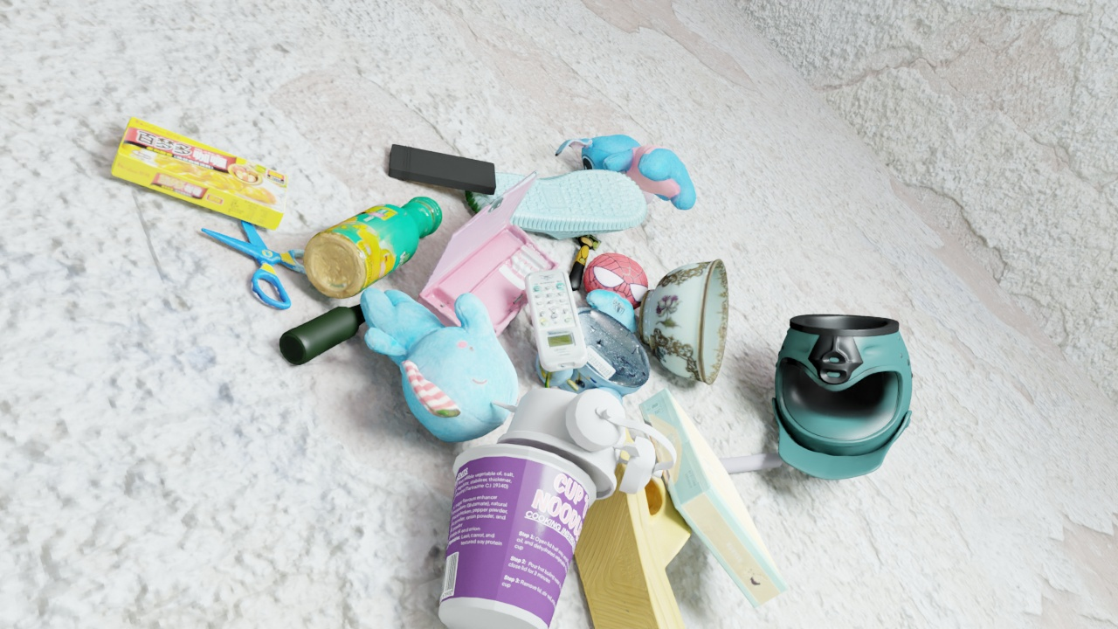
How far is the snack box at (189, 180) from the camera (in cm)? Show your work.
Edges: (118, 145), (284, 202)
Real span across the line of sight ≈ 17.0 cm
Apparent span = √((284 - 118)² + (202 - 145)²) = 176 px
Focal length ≈ 800 px
Distance = focal length × real span / apparent span = 800 × 17.0 / 176 = 77.3 cm
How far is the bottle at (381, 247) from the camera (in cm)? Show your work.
Edges: (307, 278), (441, 210)
Real span across the line of sight ≈ 15.7 cm
Apparent span = √((441 - 307)² + (278 - 210)²) = 150 px
Distance = focal length × real span / apparent span = 800 × 15.7 / 150 = 83.7 cm
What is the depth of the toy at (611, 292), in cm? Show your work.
Edges: (626, 255), (626, 328)
Real span across the line of sight ≈ 9.4 cm
Apparent span = 328 - 255 = 73 px
Distance = focal length × real span / apparent span = 800 × 9.4 / 73 = 103.0 cm
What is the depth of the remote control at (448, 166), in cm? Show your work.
Edges: (388, 161), (495, 179)
Real span across the line of sight ≈ 13.7 cm
Apparent span = √((495 - 388)² + (179 - 161)²) = 109 px
Distance = focal length × real span / apparent span = 800 × 13.7 / 109 = 100.6 cm
